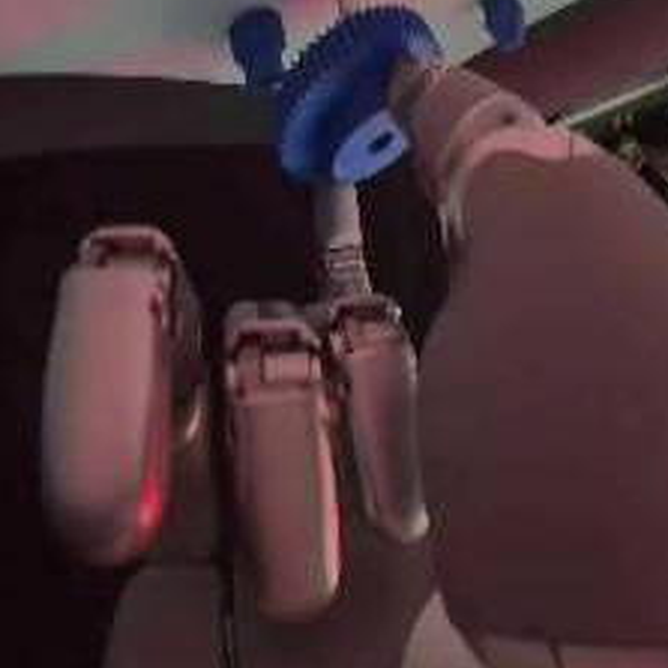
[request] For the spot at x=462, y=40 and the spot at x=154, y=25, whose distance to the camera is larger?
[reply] spot at x=462, y=40
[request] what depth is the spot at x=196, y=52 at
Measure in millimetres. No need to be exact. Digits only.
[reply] 147
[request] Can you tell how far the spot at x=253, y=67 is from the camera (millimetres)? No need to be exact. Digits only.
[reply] 139
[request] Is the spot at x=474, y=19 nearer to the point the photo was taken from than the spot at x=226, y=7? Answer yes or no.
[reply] No.
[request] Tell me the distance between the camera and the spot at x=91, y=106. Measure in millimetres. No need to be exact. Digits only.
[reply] 160
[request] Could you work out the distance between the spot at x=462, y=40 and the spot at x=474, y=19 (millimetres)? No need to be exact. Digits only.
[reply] 24
